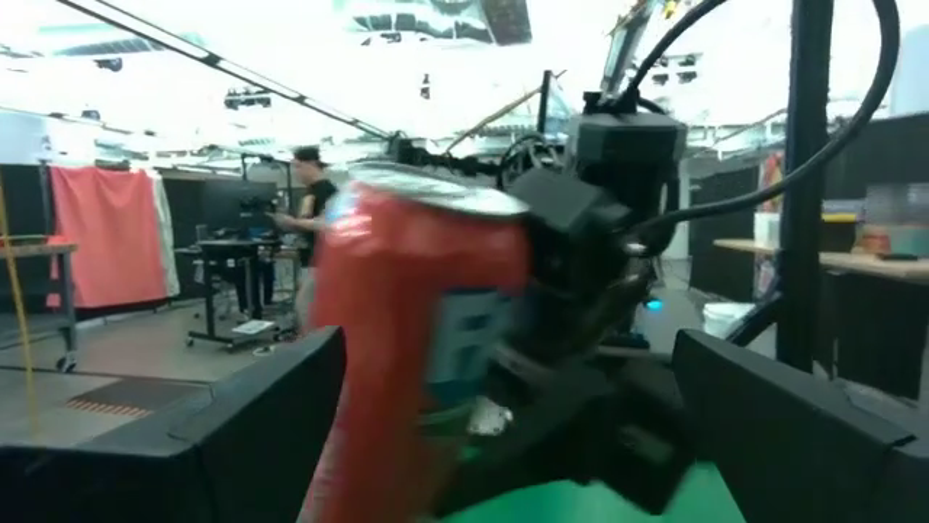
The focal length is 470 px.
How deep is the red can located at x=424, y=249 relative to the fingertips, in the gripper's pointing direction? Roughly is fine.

0.03 metres

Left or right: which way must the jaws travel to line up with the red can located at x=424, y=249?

left

